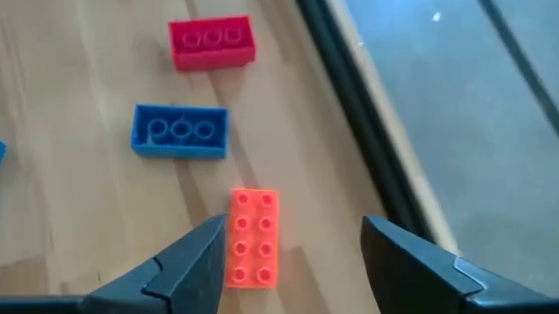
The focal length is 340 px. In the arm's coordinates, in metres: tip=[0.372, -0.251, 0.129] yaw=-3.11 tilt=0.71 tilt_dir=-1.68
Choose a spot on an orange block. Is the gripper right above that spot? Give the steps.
Orange block: pixel (251, 261)
Going straight down, the gripper lands at: (261, 258)
Error right in the picture: about -0.006 m
Error up in the picture: about -0.002 m
Picture right, in the arm's axes = (cos(yaw), sin(yaw)) = (cos(-3.11), sin(-3.11)) = (-1.000, -0.032)
Picture up, in the arm's axes = (-sin(yaw), cos(yaw)) = (0.032, -1.000)
Move = error right * picture right + error up * picture up = -0.006 * (-1.000, -0.032) + (-0.002) * (0.032, -1.000) = (0.006, 0.002) m
New position = tip + move = (0.372, -0.251) + (0.006, 0.002) = (0.378, -0.249) m
Length of the move = sqrt(0.006^2 + 0.002^2) = 0.006 m
Lined up (within 0.02 m)? 0.006 < 0.02, so yes
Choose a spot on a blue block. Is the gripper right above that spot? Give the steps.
Blue block: pixel (178, 130)
Going straight down, the gripper lands at: (261, 258)
Error right in the picture: about -0.060 m
Error up in the picture: about 0.088 m
Picture right, in the arm's axes = (cos(yaw), sin(yaw)) = (cos(-3.11), sin(-3.11)) = (-1.000, -0.032)
Picture up, in the arm's axes = (-sin(yaw), cos(yaw)) = (0.032, -1.000)
Move = error right * picture right + error up * picture up = -0.060 * (-1.000, -0.032) + 0.088 * (0.032, -1.000) = (0.063, -0.086) m
New position = tip + move = (0.372, -0.251) + (0.063, -0.086) = (0.435, -0.337) m
Length of the move = sqrt(0.063^2 + (-0.086)^2) = 0.107 m
Lined up (within 0.02 m)? 0.107 >= 0.02, so no
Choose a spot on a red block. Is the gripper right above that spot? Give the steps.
Red block: pixel (212, 41)
Going straight down, the gripper lands at: (261, 258)
Error right in the picture: about -0.041 m
Error up in the picture: about 0.164 m
Picture right, in the arm's axes = (cos(yaw), sin(yaw)) = (cos(-3.11), sin(-3.11)) = (-1.000, -0.032)
Picture up, in the arm's axes = (-sin(yaw), cos(yaw)) = (0.032, -1.000)
Move = error right * picture right + error up * picture up = -0.041 * (-1.000, -0.032) + 0.164 * (0.032, -1.000) = (0.046, -0.163) m
New position = tip + move = (0.372, -0.251) + (0.046, -0.163) = (0.418, -0.414) m
Length of the move = sqrt(0.046^2 + (-0.163)^2) = 0.169 m
Lined up (within 0.02 m)? 0.169 >= 0.02, so no
